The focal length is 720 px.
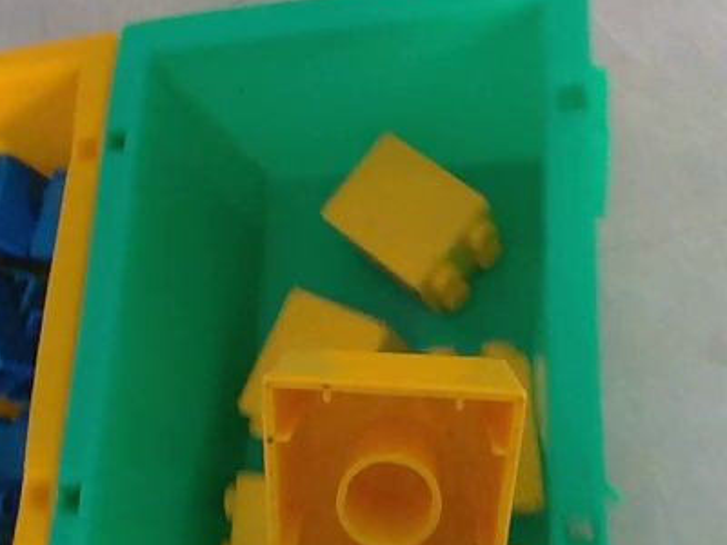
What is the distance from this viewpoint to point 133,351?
0.176m

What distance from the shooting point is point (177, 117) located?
0.666 ft

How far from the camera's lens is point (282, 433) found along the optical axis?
8.1 cm

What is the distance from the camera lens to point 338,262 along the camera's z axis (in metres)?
0.242

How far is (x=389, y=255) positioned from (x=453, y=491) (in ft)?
0.409

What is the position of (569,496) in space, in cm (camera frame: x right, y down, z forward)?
(3.9, 4.2, 13.0)

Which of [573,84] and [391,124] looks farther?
[391,124]

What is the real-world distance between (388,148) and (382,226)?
24 millimetres

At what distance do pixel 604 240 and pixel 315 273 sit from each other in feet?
0.308

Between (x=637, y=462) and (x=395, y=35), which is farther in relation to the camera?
(x=637, y=462)

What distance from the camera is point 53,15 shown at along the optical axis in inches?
12.70

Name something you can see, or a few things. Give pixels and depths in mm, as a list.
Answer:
- green bin [569, 258]: 144 mm
- yellow lego [388, 531]: 81 mm

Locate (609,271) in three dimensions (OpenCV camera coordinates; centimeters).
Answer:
(7.5, 0.0, 21.8)

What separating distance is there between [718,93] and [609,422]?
10.8cm

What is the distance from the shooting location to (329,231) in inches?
9.69

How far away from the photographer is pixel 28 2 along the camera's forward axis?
13.01 inches

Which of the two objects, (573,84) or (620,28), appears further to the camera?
(620,28)

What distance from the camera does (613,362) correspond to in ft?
0.688
